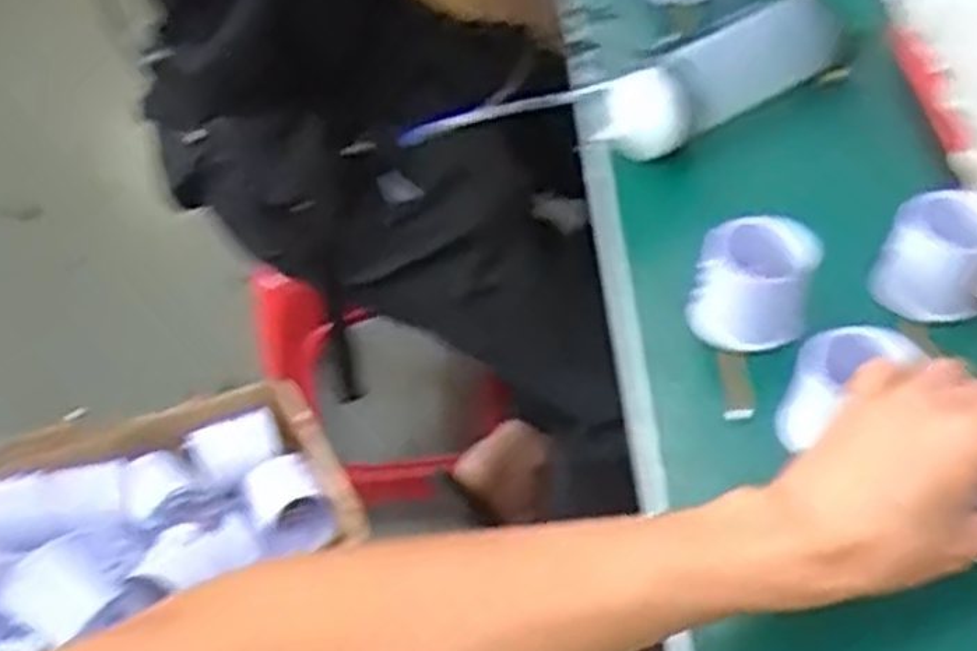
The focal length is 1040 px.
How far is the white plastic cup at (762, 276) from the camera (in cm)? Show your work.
Endpoints: (753, 215), (753, 353)
Physical size ≈ 7.6 cm
Apparent size = 353 − 215 = 138 px
Distance from the camera = focal length × physical size ÷ apparent size = 1040 × 7.6 ÷ 138 = 57.3 cm
